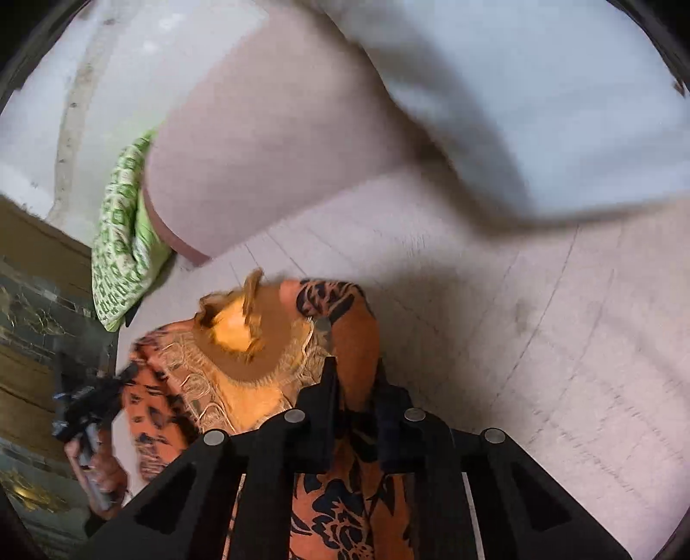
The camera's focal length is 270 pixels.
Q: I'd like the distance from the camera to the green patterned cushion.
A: 15.1 inches.
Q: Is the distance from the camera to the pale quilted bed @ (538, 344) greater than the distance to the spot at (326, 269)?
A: No.
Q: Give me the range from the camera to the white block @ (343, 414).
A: I can't find the white block in this picture.
